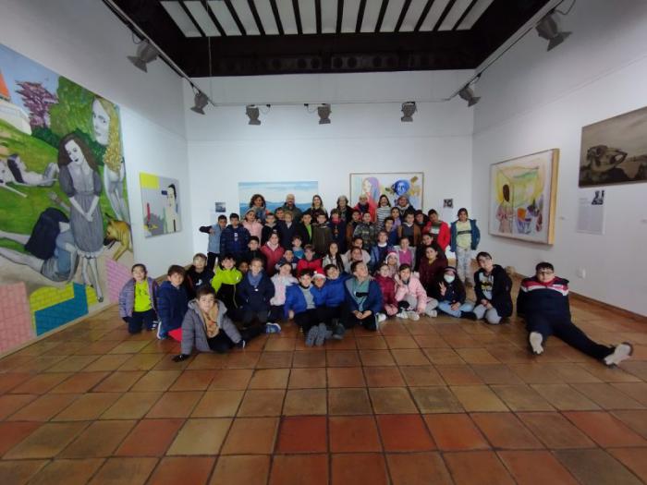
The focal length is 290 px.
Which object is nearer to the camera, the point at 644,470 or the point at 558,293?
the point at 644,470

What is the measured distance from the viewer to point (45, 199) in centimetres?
334

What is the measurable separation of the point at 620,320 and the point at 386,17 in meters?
6.51

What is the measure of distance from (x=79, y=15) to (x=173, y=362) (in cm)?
474

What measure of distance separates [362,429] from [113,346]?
2.90 m

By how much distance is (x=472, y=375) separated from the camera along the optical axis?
2551 mm

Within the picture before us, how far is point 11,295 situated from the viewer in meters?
2.95

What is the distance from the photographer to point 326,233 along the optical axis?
16.7 ft

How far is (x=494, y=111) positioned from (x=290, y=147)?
460 centimetres

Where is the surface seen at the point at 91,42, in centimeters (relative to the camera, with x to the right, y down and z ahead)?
(-330, -284, 414)

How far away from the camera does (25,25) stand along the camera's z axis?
318 centimetres

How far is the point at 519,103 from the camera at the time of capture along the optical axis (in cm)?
552

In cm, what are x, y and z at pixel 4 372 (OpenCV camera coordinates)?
(-298, 122, 272)

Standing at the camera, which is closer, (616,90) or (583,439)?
(583,439)

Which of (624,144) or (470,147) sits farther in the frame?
(470,147)

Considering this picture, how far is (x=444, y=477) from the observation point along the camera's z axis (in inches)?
62.6

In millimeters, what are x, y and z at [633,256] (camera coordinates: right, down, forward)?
(3868, 173, 3629)

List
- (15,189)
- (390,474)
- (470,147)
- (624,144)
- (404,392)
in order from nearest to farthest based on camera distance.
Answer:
1. (390,474)
2. (404,392)
3. (15,189)
4. (624,144)
5. (470,147)

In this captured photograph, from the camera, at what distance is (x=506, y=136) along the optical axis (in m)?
5.91

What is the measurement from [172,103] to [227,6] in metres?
2.33

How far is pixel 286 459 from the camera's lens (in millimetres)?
1720

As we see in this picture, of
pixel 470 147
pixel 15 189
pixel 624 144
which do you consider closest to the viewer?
pixel 15 189

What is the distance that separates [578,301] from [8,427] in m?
6.42
